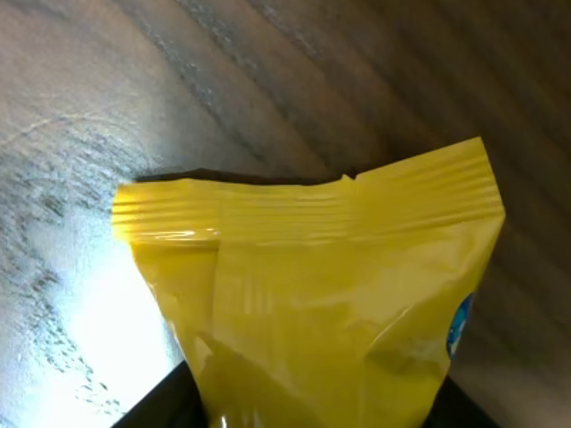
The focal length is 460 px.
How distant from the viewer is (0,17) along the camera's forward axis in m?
0.080

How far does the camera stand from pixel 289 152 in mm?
87

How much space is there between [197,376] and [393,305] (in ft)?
0.112

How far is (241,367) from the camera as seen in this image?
0.237 ft

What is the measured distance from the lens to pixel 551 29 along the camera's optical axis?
81mm

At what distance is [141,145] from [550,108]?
0.253 feet

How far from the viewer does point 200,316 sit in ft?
0.252

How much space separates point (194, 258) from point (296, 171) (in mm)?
25

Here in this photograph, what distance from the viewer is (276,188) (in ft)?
0.284

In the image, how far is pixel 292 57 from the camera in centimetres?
8.2

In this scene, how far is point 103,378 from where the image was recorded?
3.90 inches

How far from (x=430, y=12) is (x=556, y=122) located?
0.033 meters

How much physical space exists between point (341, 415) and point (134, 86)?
6.5 cm

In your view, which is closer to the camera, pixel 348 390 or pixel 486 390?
pixel 348 390

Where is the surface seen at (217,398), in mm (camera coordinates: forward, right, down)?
(74, -11, 29)

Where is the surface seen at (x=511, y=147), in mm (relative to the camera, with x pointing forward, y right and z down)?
(87, 44, -13)

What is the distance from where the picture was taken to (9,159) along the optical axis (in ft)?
0.283

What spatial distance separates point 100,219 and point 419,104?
0.064 meters

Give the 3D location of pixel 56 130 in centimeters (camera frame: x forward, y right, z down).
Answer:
(8.5, -4.1, -1.5)

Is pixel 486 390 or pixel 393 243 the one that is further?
pixel 486 390
